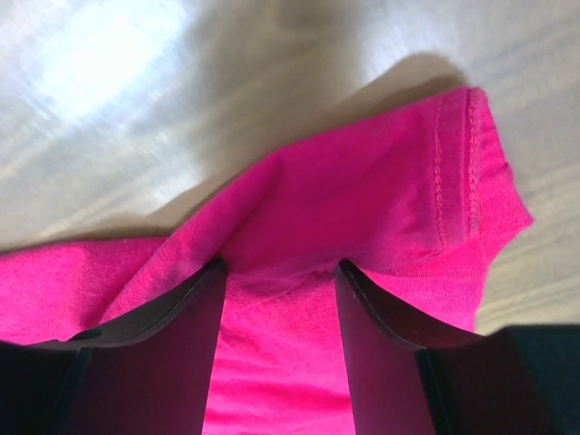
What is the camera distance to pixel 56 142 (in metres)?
0.116

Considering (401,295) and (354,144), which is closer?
(354,144)

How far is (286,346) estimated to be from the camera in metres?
0.173

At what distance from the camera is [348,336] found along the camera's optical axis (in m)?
0.114

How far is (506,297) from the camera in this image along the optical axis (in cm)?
17.0

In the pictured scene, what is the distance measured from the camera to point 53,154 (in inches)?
4.68

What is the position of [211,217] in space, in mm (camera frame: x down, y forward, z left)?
(-1, 131, 30)

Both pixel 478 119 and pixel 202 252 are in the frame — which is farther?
pixel 202 252

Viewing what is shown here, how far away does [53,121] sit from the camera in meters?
0.112

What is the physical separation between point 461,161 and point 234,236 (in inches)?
3.41

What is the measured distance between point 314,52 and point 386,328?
0.250 ft

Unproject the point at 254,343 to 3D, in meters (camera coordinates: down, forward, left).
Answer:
(0.060, 0.172, 0.019)

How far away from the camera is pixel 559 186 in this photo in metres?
0.131

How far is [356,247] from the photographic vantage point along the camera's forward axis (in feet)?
0.467

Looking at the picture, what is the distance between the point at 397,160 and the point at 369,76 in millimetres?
32

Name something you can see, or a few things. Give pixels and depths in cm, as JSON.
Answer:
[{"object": "stitched hem", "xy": [453, 163], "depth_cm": 12.1}]

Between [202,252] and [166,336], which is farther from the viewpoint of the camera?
[202,252]

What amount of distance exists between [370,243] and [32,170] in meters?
0.126
